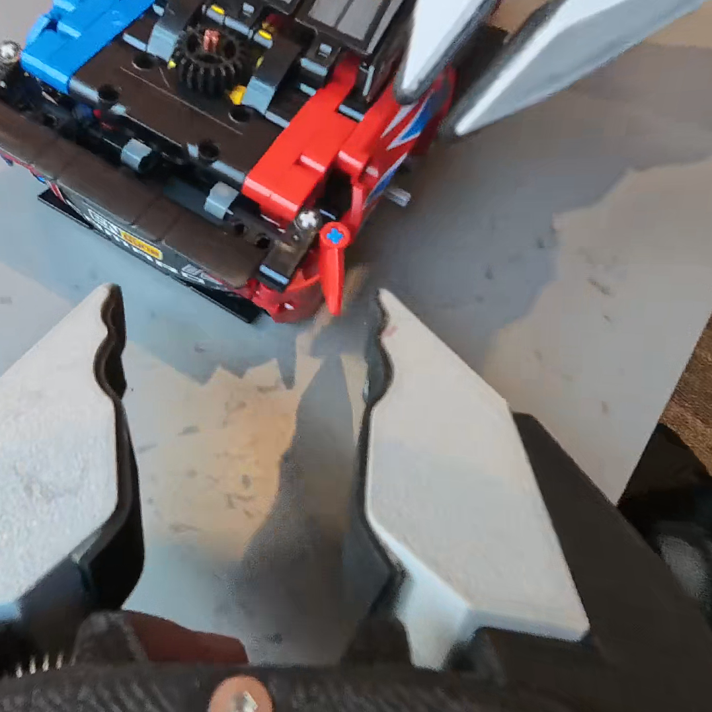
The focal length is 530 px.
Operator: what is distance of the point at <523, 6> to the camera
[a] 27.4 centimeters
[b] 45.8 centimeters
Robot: [a] 27.4 centimeters
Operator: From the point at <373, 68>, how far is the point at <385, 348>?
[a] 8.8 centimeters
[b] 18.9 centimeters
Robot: [a] 8.8 centimeters
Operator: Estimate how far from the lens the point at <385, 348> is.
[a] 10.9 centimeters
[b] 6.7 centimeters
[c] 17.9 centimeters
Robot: [a] 10.9 centimeters
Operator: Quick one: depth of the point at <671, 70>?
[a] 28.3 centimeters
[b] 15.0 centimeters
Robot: [a] 28.3 centimeters
